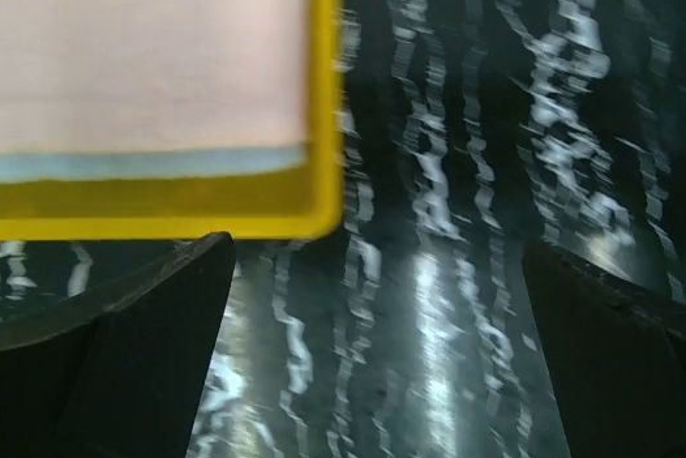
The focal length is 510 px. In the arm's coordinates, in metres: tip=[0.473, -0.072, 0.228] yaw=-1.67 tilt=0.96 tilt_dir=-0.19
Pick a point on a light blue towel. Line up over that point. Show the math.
Light blue towel: at (133, 167)
Going straight down, the gripper lands at: (341, 239)
Offset right in the picture ≈ -0.134 m
Offset up in the picture ≈ 0.044 m
Picture right, in the arm's axes = (cos(yaw), sin(yaw)) = (cos(-1.67), sin(-1.67)) = (-0.099, -0.995)
Picture up, in the arm's axes = (-sin(yaw), cos(yaw)) = (0.995, -0.099)
Move = offset right × picture right + offset up × picture up = -0.134 × (-0.099, -0.995) + 0.044 × (0.995, -0.099) = (0.057, 0.129) m
Target = tip + move = (0.473, -0.072) + (0.057, 0.129) = (0.530, 0.057) m
Length of the move = √(0.057² + 0.129²) = 0.141 m
Lined up before the move (within 0.02 m)? 0.141 ≥ 0.02, so no
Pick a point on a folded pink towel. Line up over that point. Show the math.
Folded pink towel: at (133, 43)
Going straight down, the gripper lands at: (341, 239)
Offset right in the picture ≈ -0.136 m
Offset up in the picture ≈ 0.123 m
Picture right, in the arm's axes = (cos(yaw), sin(yaw)) = (cos(-1.67), sin(-1.67)) = (-0.099, -0.995)
Picture up, in the arm's axes = (-sin(yaw), cos(yaw)) = (0.995, -0.099)
Move = offset right × picture right + offset up × picture up = -0.136 × (-0.099, -0.995) + 0.123 × (0.995, -0.099) = (0.136, 0.123) m
Target = tip + move = (0.473, -0.072) + (0.136, 0.123) = (0.609, 0.051) m
Length of the move = √(0.136² + 0.123²) = 0.183 m
Lined up before the move (within 0.02 m)? 0.183 ≥ 0.02, so no
